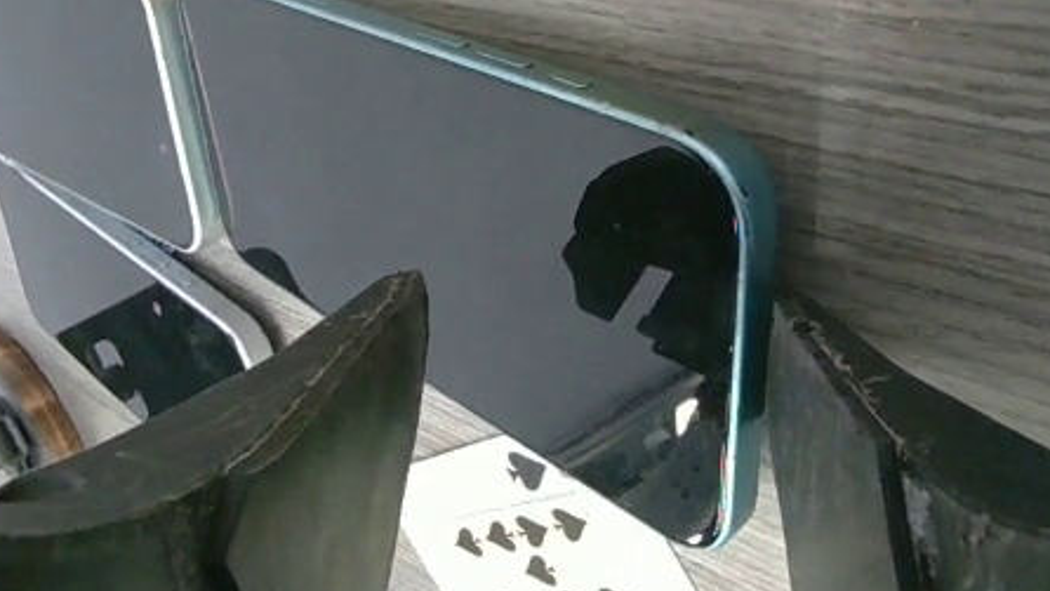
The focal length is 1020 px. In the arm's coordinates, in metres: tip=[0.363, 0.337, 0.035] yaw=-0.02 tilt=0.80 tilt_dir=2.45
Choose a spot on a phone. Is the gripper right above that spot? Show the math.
Phone: at (434, 156)
Going straight down, the gripper lands at: (622, 284)
Gap right in the picture ≈ -0.040 m
Gap up in the picture ≈ 0.011 m
Picture right, in the arm's axes = (cos(yaw), sin(yaw)) = (cos(-0.02), sin(-0.02)) = (1.000, -0.020)
Picture up, in the arm's axes = (-sin(yaw), cos(yaw)) = (0.020, 1.000)
Move = gap right · picture right + gap up · picture up = -0.040 · (1.000, -0.020) + 0.011 · (0.020, 1.000) = (-0.040, 0.012) m
Target = tip + move = (0.363, 0.337) + (-0.040, 0.012) = (0.323, 0.349) m
Length of the move = √((-0.040)² + 0.012²) = 0.042 m
Lined up (within 0.02 m)? 0.042 ≥ 0.02, so no
